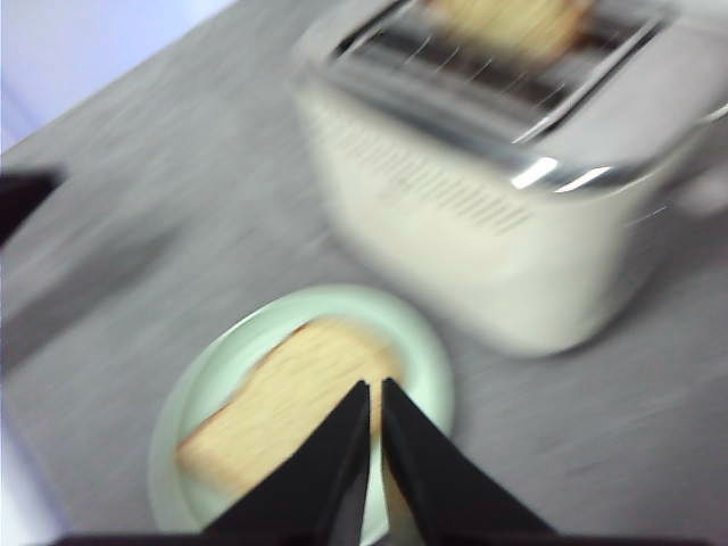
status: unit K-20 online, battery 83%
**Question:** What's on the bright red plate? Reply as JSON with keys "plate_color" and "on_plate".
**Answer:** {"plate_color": "pale green, not bright red", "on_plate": "a slice of bread"}

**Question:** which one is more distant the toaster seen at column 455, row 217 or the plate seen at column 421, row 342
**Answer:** The plate is further away.

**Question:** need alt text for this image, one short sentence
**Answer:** Gripper over a plate of bread beside a toaster.

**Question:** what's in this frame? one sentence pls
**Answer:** A blurry wrist-camera view of a grey surface with a cream toaster holding bread in its slot, a pale green plate with a slice of bread on it, and dark gripper fingers at the bottom edge.

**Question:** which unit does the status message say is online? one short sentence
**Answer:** The unit online is K-20.

